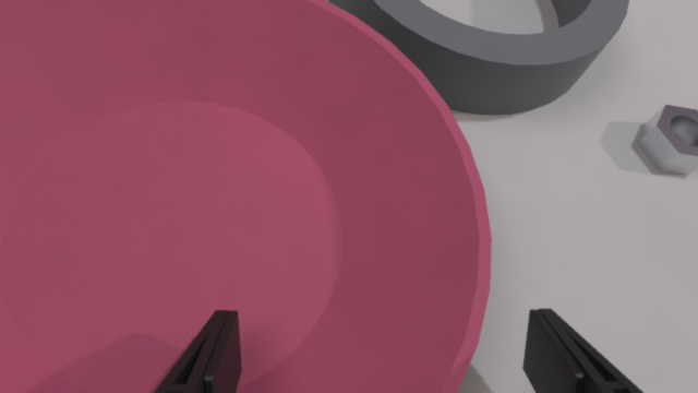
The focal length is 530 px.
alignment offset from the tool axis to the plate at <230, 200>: 1.5 inches to the left; 0.9 inches up
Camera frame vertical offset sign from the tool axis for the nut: up
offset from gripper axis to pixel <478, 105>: 1.4 inches to the right; 1.7 inches up
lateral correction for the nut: 3.7 inches to the right
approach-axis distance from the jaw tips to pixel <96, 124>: 1.7 inches
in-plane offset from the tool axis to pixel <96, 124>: 3.0 inches to the left; 1.6 inches up
